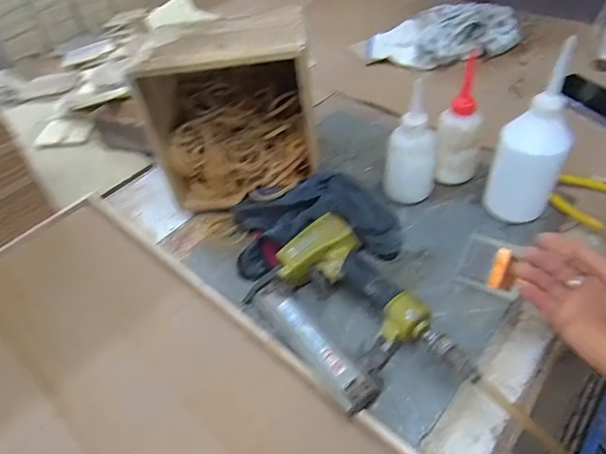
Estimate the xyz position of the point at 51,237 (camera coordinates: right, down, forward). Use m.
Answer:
(-0.333, 0.014, 0.565)

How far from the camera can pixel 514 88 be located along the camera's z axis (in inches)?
28.90

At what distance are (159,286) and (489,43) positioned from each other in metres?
0.747

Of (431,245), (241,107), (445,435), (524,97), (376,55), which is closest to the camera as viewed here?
(445,435)

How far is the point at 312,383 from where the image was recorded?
407mm

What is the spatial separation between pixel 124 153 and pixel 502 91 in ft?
2.163

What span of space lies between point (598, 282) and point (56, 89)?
967mm

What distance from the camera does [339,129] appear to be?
2.378 ft

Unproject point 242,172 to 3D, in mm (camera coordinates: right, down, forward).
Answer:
(-81, -73, 572)

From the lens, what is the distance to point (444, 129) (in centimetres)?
54.2

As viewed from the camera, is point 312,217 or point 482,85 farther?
point 482,85

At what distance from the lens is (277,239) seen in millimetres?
528

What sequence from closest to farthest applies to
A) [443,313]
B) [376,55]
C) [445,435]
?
1. [445,435]
2. [443,313]
3. [376,55]

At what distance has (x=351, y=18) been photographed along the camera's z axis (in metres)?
0.982

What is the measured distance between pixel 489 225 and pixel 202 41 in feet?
1.354

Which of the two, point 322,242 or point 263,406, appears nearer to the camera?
point 263,406

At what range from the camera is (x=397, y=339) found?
399 mm

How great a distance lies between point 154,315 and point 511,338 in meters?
0.383

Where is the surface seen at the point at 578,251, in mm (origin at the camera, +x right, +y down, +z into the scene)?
(236, 21, 366)

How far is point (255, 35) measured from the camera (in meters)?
0.491

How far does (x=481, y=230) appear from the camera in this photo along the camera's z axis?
20.39 inches

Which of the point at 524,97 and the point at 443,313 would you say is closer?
the point at 443,313

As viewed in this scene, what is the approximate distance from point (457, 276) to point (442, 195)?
0.449 feet
